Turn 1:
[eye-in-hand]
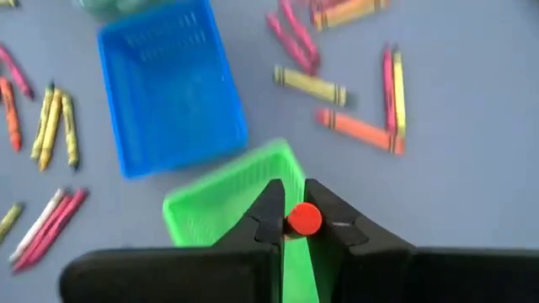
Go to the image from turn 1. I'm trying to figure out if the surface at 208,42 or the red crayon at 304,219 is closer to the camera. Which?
Of the surface at 208,42 and the red crayon at 304,219, the shallower in depth is the red crayon at 304,219.

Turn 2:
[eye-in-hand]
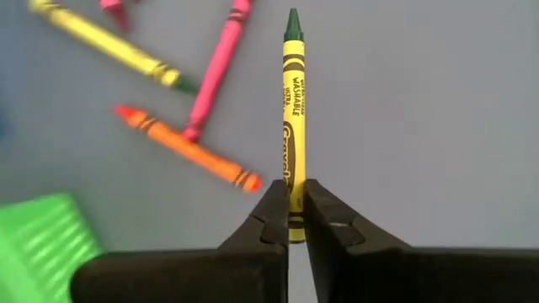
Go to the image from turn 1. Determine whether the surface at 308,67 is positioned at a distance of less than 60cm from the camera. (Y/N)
Y

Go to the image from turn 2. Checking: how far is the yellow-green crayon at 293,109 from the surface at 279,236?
The yellow-green crayon at 293,109 and the surface at 279,236 sit about 5.2cm from each other.

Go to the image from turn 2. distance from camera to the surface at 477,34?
The distance from the camera to the surface at 477,34 is 14.8cm.

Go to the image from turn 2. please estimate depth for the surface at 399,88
The distance between the lens and the surface at 399,88 is 15.4cm.

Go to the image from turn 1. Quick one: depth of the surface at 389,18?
Judging by eye, the surface at 389,18 is 29.0cm from the camera.

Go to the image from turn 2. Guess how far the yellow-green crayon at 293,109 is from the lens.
The camera depth at the yellow-green crayon at 293,109 is 10.2cm.

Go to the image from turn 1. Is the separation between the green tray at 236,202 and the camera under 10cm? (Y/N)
N

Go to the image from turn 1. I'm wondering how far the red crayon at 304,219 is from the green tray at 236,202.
As the crow flies, the green tray at 236,202 to the red crayon at 304,219 is 20.2cm.

